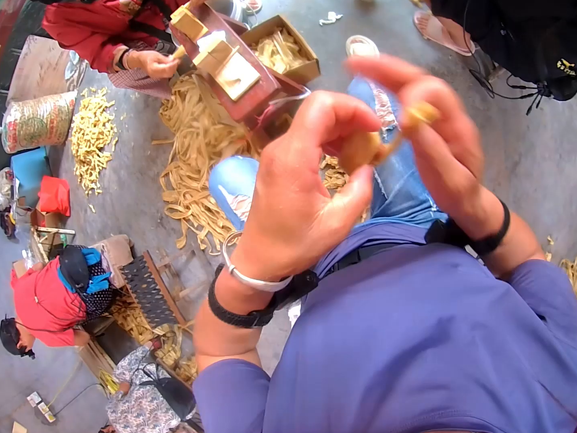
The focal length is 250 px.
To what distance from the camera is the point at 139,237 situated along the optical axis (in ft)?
4.087

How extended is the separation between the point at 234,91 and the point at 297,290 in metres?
0.402

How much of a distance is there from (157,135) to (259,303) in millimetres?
1169

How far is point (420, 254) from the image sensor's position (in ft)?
0.824

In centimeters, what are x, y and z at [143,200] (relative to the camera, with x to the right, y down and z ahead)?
(-78.8, -8.7, 118.3)

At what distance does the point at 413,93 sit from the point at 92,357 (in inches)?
91.67

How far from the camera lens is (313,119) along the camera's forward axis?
0.124m

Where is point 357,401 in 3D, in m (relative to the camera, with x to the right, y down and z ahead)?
(0.054, 0.147, 0.150)

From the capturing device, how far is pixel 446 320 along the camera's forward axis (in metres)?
0.171

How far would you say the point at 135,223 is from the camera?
1233 mm

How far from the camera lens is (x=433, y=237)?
258mm

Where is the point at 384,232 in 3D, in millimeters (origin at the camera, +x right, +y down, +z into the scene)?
(158, 27, 388)

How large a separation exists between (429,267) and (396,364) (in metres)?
0.103

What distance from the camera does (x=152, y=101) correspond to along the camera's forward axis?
1009mm

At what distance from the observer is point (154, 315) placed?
91.0 cm

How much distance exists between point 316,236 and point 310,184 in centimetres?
3.1

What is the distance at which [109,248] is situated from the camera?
3.391 ft
